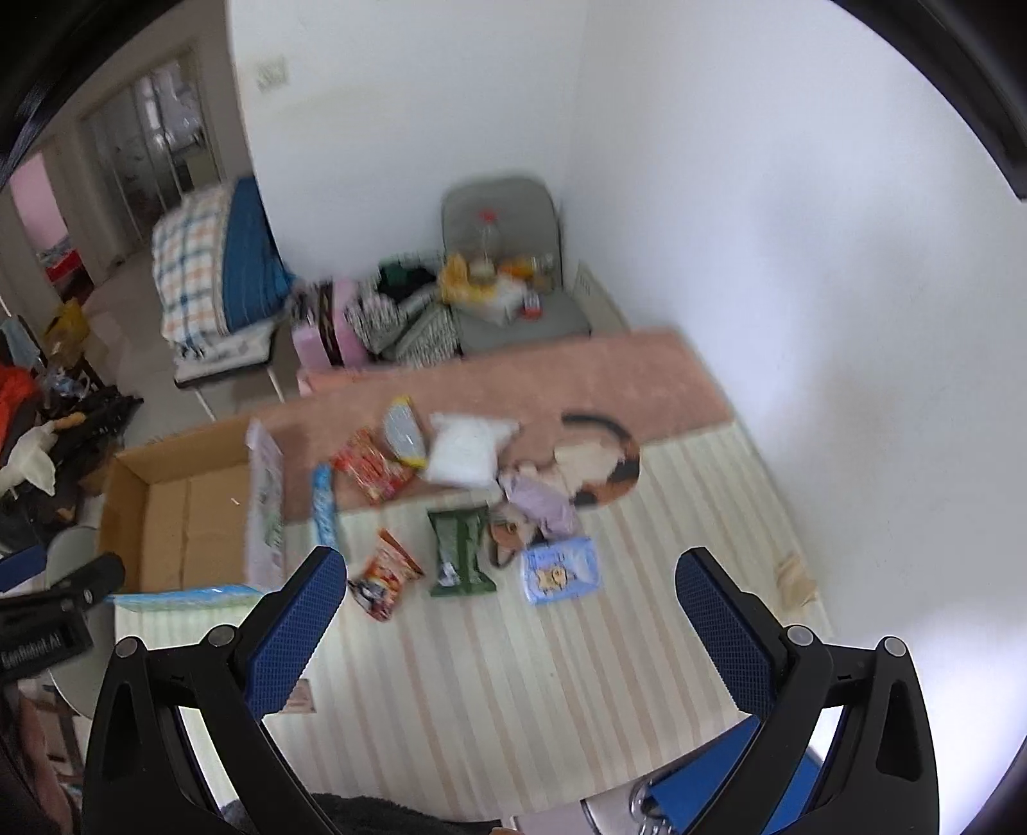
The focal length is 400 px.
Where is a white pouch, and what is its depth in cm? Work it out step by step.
Position in the image: (466, 450)
Endpoints: (466, 488), (473, 416)
Apparent span = √((473 - 466)² + (488 - 416)²) = 72 px
True span ≈ 10.5 cm
Depth = focal length · true span / apparent span = 400 · 10.5 / 72 = 58.3 cm
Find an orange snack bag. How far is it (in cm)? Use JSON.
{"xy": [386, 572], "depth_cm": 46.1}
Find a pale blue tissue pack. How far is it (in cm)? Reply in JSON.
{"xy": [562, 569], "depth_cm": 48.2}
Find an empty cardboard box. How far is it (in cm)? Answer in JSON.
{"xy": [180, 514], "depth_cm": 49.6}
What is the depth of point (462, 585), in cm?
46.4
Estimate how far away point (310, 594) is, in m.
0.09
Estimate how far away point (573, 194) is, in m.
1.09
